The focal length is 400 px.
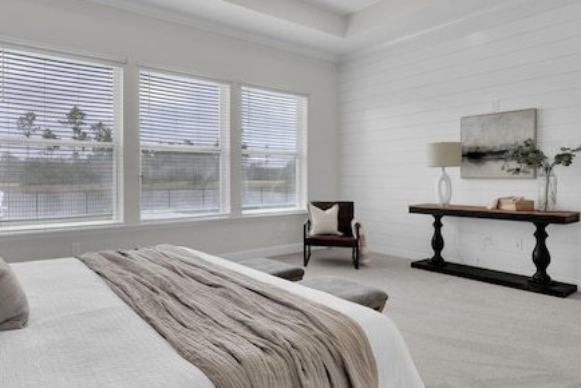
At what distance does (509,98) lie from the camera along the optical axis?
15.1ft

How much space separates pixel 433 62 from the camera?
5186 mm

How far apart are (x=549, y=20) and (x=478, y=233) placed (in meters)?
2.34

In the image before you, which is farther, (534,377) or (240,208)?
(240,208)

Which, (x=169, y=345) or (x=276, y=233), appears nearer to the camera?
(x=169, y=345)

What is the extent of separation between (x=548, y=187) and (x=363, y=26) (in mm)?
2762

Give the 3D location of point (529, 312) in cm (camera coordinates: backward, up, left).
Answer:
(-355, -95, -191)

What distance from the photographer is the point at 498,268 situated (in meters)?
4.79

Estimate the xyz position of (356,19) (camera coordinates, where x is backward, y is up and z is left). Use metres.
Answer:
(-5.22, 2.27, -0.84)

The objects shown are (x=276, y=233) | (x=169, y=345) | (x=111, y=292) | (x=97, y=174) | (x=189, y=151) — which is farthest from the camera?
(x=276, y=233)

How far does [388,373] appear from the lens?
1559mm

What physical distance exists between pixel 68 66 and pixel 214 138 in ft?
5.92

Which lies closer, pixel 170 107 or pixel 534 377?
pixel 534 377

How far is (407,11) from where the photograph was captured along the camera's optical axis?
4645mm

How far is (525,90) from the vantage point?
14.8ft

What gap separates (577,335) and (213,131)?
3.82m

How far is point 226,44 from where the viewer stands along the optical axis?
4.79 meters

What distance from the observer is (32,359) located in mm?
1139

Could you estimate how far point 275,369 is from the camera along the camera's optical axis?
123 cm

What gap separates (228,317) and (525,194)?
13.3 feet

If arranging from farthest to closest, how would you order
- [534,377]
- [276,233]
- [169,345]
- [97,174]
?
[276,233] → [97,174] → [534,377] → [169,345]

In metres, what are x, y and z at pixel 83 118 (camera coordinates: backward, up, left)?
(-3.72, 0.75, 2.06)

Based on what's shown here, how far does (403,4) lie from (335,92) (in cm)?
176
